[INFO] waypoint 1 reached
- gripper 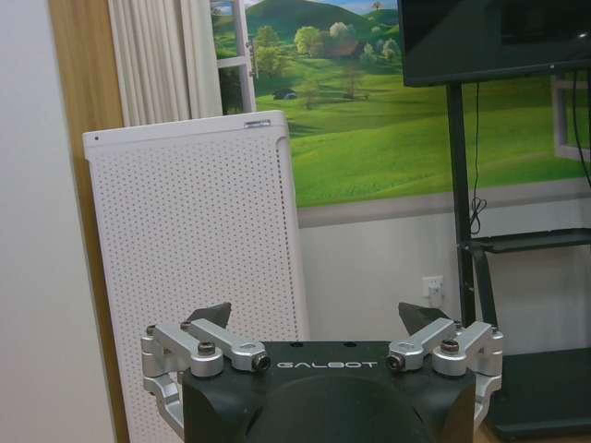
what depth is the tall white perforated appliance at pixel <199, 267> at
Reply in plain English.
The tall white perforated appliance at pixel <199, 267> lies at roughly 39.3 inches from the camera.
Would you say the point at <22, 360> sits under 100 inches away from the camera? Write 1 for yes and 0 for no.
1
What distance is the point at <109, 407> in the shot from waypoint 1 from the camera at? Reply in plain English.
Along the camera's viewing axis, the point at <109, 407> in the shot from waypoint 1 is 43.0 inches out.
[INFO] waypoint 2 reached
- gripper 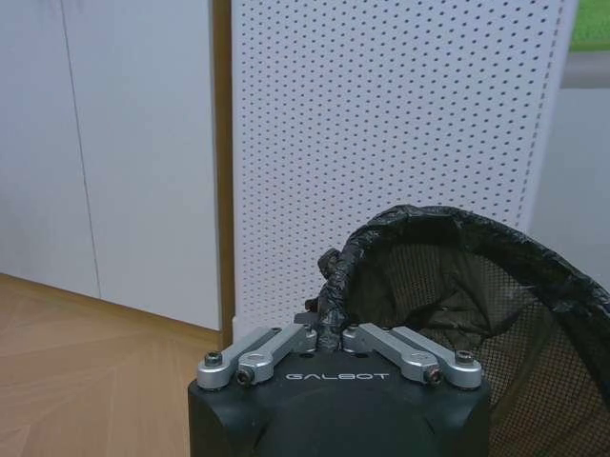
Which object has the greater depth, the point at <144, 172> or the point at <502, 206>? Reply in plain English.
Comparing the point at <144, 172> with the point at <502, 206>, the object at greater depth is the point at <144, 172>.
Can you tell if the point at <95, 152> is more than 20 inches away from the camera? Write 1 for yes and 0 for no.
1
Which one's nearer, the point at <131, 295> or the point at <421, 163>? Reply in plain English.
Of the point at <131, 295> and the point at <421, 163>, nearest the camera position is the point at <421, 163>.
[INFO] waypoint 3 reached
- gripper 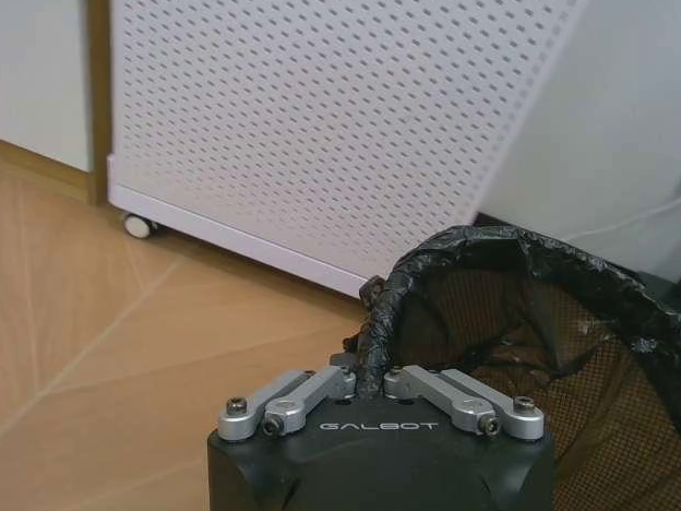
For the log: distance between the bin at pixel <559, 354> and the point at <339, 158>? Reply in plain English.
The point at <339, 158> lies at a distance from the bin at pixel <559, 354> of about 16.0 inches.
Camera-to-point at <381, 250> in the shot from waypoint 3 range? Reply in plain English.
The point at <381, 250> in the shot from waypoint 3 is at a depth of 25.9 inches.
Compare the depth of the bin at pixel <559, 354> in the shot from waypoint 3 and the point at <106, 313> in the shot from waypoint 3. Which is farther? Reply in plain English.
Of the bin at pixel <559, 354> in the shot from waypoint 3 and the point at <106, 313> in the shot from waypoint 3, the more distant from the viewpoint is the point at <106, 313> in the shot from waypoint 3.
